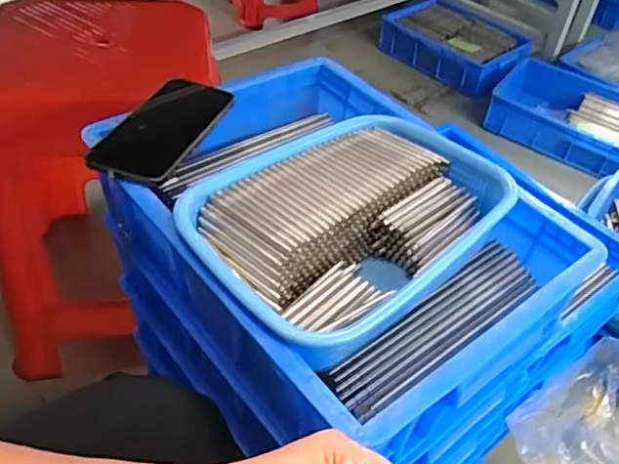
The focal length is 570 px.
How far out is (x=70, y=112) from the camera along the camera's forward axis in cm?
67.3

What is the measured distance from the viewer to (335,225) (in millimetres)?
493

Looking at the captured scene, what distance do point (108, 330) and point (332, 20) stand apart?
1235 mm

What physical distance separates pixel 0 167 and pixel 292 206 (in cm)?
41.2

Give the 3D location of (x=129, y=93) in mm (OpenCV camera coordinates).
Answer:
(-206, -159, 677)

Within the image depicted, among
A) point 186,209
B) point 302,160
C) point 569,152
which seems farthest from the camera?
point 569,152

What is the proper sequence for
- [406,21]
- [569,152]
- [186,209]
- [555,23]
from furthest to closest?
[406,21] > [555,23] > [569,152] > [186,209]

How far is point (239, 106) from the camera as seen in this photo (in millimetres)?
651

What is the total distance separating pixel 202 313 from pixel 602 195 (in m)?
0.79

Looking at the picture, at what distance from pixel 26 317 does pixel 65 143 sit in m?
0.34

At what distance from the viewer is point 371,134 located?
1.953ft

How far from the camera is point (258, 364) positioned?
508mm

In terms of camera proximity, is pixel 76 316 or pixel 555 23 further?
pixel 555 23

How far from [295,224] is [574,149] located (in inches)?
47.22

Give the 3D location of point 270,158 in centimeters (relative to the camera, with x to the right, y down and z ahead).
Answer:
(-3.6, -7.0, 55.1)

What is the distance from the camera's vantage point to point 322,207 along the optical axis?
507 mm

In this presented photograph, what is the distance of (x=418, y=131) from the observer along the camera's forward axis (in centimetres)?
60.0

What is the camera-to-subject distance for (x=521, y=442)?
81.0 cm

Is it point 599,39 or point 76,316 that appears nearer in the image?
point 76,316

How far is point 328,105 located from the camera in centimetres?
71.4

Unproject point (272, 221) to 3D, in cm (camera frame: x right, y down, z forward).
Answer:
(-3.0, -0.9, 48.0)

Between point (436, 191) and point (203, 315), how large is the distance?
0.25 m
